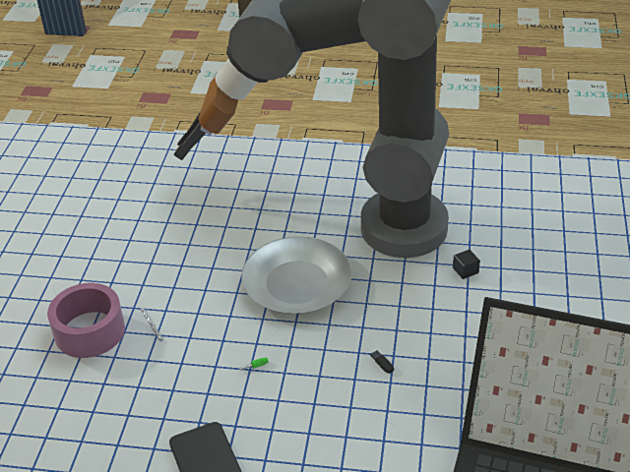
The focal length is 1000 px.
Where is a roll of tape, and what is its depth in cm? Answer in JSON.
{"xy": [82, 305], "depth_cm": 142.6}
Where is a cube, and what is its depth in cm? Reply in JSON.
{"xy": [466, 264], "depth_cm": 144.8}
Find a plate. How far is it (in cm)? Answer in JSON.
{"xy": [296, 274], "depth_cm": 147.8}
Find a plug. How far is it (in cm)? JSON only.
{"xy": [382, 362], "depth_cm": 133.9}
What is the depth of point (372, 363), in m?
1.350
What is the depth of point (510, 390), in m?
1.197
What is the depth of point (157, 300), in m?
1.453
